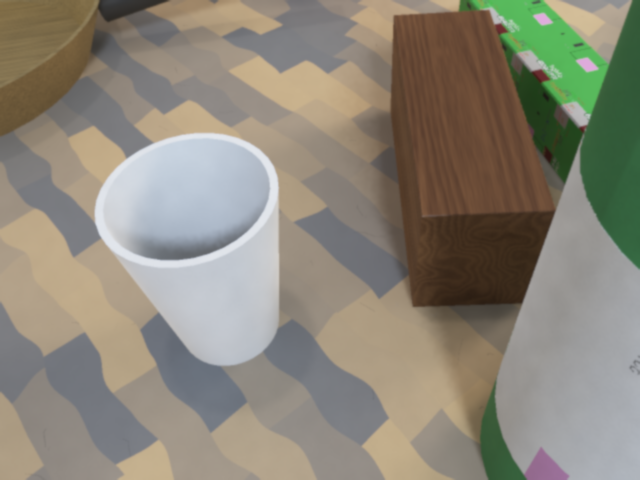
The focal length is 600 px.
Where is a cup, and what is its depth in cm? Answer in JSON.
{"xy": [195, 219], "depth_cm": 27.4}
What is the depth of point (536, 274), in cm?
17.0
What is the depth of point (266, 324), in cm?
26.9
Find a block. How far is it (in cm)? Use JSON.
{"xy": [464, 163], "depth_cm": 25.9}
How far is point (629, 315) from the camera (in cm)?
12.2
